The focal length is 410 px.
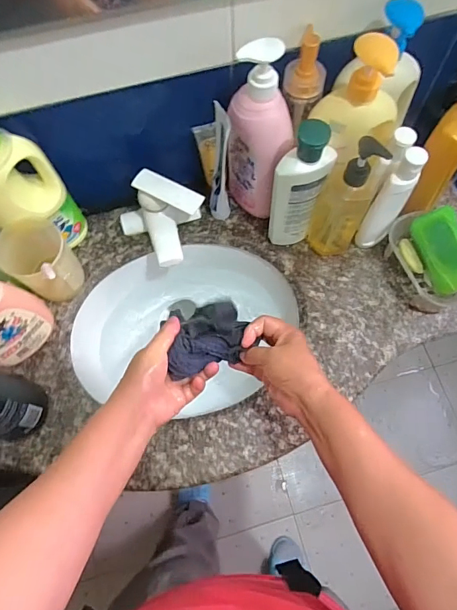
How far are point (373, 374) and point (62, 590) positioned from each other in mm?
442

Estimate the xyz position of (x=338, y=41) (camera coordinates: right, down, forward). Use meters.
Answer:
(0.141, -0.335, 0.517)

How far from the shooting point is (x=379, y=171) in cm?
52.2

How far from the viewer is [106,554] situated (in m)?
1.085

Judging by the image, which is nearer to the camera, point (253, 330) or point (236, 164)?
point (253, 330)

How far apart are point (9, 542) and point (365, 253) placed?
0.576 meters

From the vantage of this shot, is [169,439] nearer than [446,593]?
No

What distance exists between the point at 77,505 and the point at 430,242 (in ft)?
1.800

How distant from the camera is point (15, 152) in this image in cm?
49.2

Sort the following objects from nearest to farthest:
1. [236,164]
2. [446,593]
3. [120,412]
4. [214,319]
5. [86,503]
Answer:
[446,593]
[86,503]
[120,412]
[214,319]
[236,164]

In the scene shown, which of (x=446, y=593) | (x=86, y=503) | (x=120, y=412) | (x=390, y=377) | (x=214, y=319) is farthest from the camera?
(x=390, y=377)

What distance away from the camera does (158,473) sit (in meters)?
0.534

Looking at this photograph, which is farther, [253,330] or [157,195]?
[157,195]

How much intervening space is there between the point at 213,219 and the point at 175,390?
0.317m

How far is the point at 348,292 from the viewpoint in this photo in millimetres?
624

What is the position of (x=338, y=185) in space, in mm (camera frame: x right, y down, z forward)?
(146, -159, 539)

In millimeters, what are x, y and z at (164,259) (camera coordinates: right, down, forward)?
(-94, -67, 598)

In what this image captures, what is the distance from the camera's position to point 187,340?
1.564ft

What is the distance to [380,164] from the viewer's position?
1.709 feet

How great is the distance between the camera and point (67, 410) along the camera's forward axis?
0.566 metres

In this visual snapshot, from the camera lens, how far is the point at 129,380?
1.394ft

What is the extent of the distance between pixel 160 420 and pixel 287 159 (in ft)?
1.116

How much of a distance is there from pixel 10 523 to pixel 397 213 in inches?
23.23
